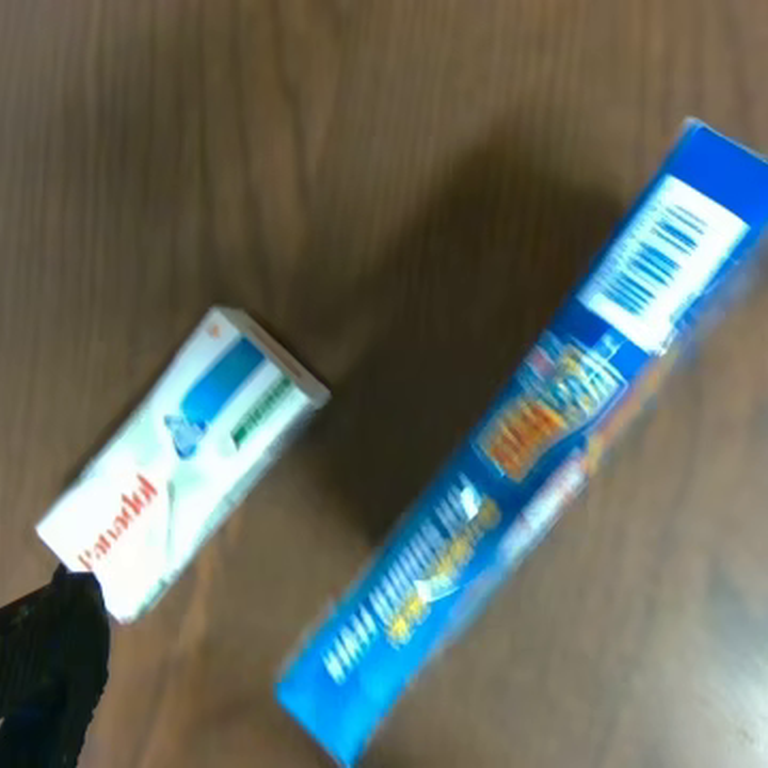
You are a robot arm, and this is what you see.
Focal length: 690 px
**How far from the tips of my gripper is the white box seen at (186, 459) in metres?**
0.192m

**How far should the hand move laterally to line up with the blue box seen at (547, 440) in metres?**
0.022m right

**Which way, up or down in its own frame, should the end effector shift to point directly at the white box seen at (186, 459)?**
down

